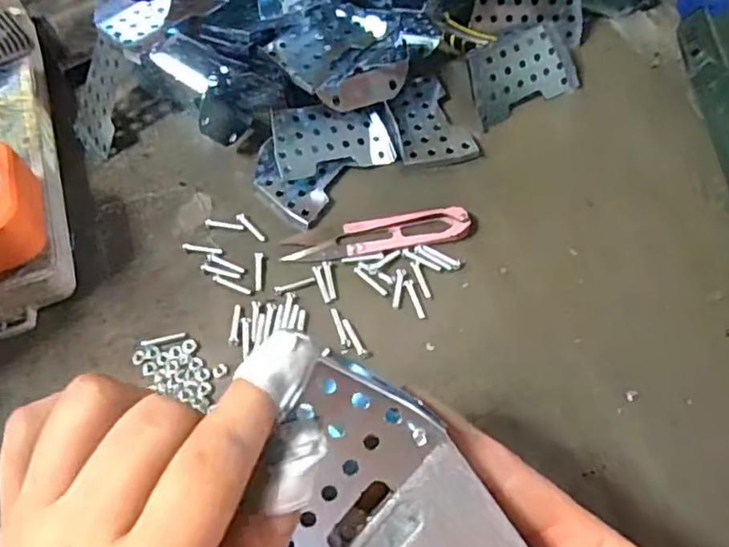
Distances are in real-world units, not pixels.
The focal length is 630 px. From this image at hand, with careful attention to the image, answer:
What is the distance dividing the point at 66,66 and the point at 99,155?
80mm

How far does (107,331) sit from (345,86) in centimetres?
19.2

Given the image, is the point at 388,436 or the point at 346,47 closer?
the point at 388,436

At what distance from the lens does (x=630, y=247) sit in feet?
1.141

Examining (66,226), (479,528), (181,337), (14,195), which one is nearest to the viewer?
(479,528)

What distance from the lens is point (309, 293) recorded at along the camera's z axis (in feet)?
1.104

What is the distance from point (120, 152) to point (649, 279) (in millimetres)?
315

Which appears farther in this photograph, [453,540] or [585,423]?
[585,423]

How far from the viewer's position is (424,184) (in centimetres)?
37.4

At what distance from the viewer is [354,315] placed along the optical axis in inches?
12.99

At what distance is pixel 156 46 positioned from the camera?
0.347 meters

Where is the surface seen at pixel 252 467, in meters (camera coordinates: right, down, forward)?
(-0.028, 0.049, 0.159)

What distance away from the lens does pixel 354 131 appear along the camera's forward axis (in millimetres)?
382

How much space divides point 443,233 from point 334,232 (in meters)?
0.061

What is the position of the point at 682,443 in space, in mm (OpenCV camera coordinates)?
(145, 78, 297)

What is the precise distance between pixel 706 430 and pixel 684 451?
1.6 cm

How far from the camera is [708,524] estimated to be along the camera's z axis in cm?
28.1

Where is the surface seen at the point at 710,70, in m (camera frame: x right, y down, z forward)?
(0.199, -0.117, 0.376)

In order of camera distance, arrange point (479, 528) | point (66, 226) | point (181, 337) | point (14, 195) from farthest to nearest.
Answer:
point (66, 226) → point (181, 337) → point (14, 195) → point (479, 528)

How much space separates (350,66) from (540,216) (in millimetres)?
139

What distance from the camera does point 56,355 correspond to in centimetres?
32.4

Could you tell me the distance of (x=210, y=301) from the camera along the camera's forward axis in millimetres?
336

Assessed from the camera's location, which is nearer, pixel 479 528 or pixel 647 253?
pixel 479 528
